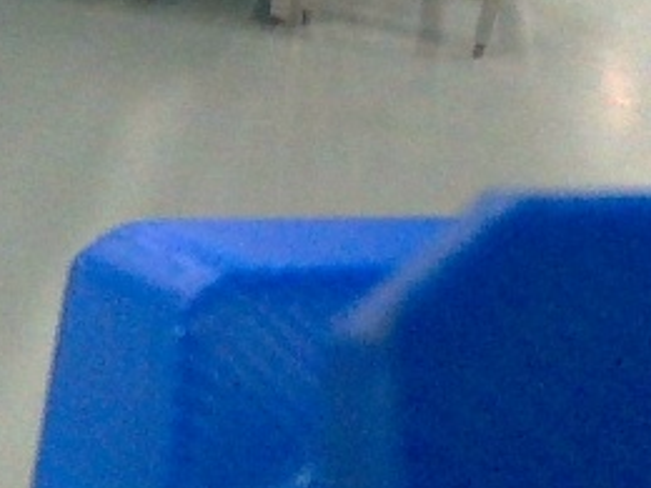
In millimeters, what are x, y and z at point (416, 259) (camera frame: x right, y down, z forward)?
(4, 1, 49)

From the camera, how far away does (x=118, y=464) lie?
80 millimetres

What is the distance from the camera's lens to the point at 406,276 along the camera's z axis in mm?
48

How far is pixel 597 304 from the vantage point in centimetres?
5.1

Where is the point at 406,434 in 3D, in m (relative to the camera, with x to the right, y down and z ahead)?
(0.004, 0.009, 0.047)

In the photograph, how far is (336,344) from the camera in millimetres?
48

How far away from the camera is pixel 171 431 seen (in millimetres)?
75

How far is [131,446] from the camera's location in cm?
7.9

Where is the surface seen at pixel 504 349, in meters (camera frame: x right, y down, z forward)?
(0.009, 0.005, 0.049)

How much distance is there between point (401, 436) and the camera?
4.7 centimetres

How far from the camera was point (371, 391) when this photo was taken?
4.7 cm

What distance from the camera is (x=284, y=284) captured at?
0.079 meters
